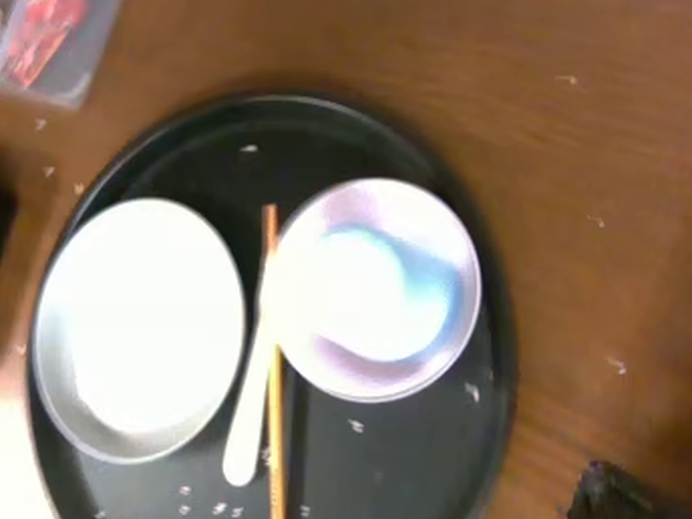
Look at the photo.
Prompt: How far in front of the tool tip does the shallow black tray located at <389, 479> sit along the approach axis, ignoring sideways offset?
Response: 21.8 cm.

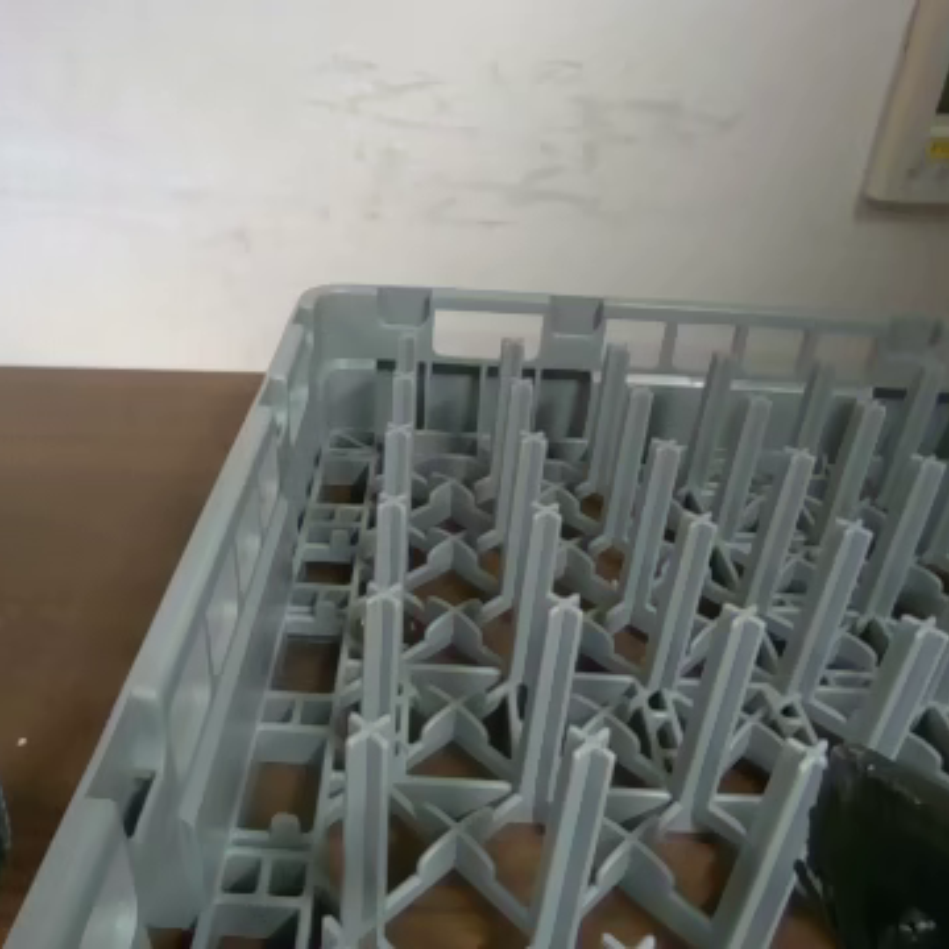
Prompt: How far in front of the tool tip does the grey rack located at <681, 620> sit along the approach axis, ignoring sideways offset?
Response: 19.1 cm.

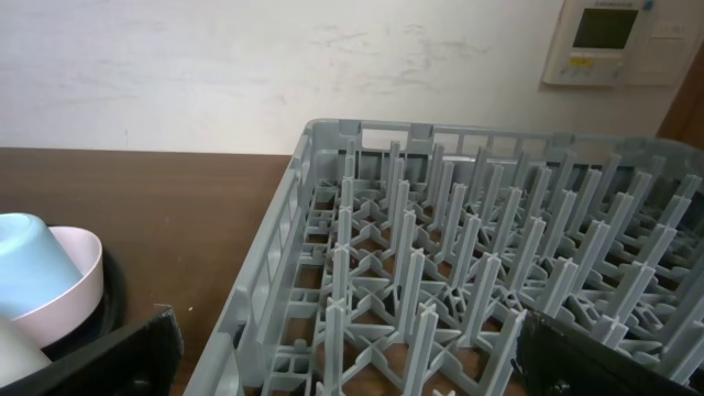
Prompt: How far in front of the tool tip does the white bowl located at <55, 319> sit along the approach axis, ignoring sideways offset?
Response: 12.9 cm.

